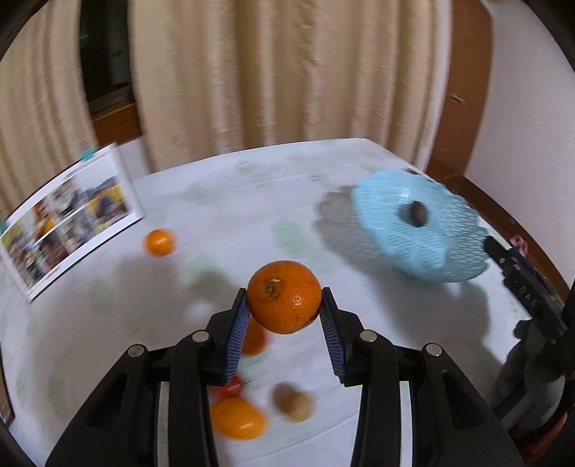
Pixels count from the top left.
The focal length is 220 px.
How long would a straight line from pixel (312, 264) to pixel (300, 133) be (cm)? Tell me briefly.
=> approx 56.8cm
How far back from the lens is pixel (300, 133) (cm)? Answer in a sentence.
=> That's 69.2cm.
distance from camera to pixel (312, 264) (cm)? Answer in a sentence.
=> It's roughly 26.0cm from the lens.
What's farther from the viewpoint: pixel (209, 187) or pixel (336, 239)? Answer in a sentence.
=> Pixel (209, 187) lies farther out.
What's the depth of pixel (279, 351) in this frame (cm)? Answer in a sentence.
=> Its depth is about 18.5cm.
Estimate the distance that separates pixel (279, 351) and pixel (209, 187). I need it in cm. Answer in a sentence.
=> It's about 30.5cm.
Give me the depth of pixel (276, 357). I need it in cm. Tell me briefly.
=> Roughly 18.0cm from the viewpoint.
